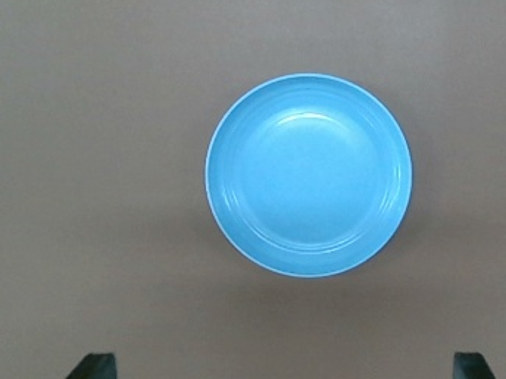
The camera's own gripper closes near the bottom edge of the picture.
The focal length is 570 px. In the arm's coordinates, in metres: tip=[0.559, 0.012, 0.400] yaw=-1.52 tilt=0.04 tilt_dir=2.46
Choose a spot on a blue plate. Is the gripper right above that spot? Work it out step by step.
Blue plate: pixel (309, 166)
Spot straight below the gripper: (323, 165)
Offset right in the picture ≈ -0.013 m
Offset up in the picture ≈ -0.001 m
Picture right, in the arm's axes = (cos(yaw), sin(yaw)) = (cos(-1.52), sin(-1.52)) = (0.051, -0.999)
Picture up, in the arm's axes = (-sin(yaw), cos(yaw)) = (0.999, 0.051)
Move = offset right · picture right + offset up · picture up = -0.013 · (0.051, -0.999) + (-0.001) · (0.999, 0.051) = (-0.002, 0.013) m
Target = tip + move = (0.559, 0.012) + (-0.002, 0.013) = (0.557, 0.025) m
Length of the move = √((-0.002)² + 0.013²) = 0.013 m
Lined up (within 0.02 m)? 0.013 < 0.02, so yes
